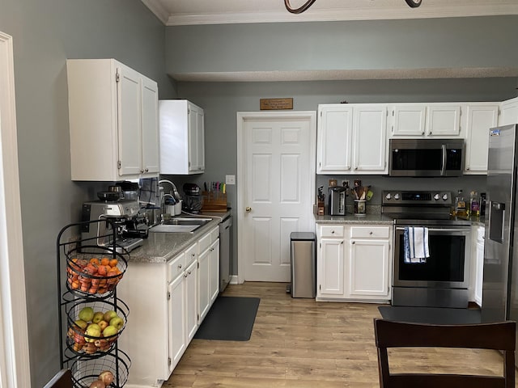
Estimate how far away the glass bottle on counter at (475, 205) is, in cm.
429.3
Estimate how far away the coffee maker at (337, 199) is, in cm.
421.5
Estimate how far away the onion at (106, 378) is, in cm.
199.8
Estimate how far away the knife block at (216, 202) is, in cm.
460.9
